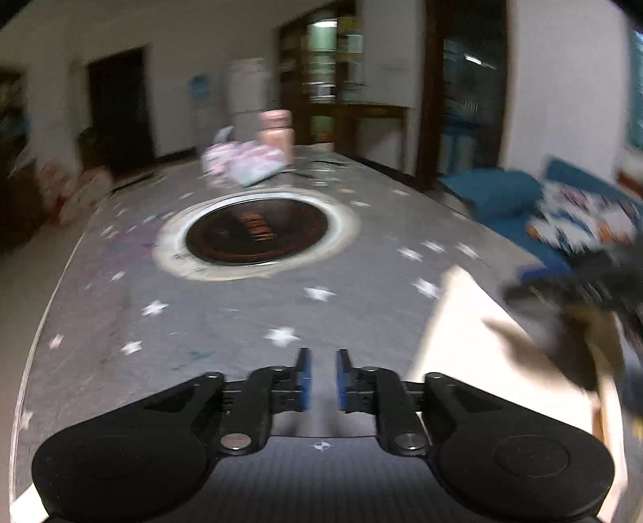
The camera depth at the surface at (196,268) is 36 cm.
The surface at (430,108) appears at a camera distance of 206 cm.
The z-distance from the camera to the surface at (390,122) is 244 cm.
The distance from the camera to the surface at (404,224) is 45 cm.
The distance from the camera to the surface at (433,183) is 250 cm.
The surface at (242,214) lies at roughly 50 cm from the camera.
The estimated distance from the surface at (242,214) to the surface at (390,122) is 249 cm.
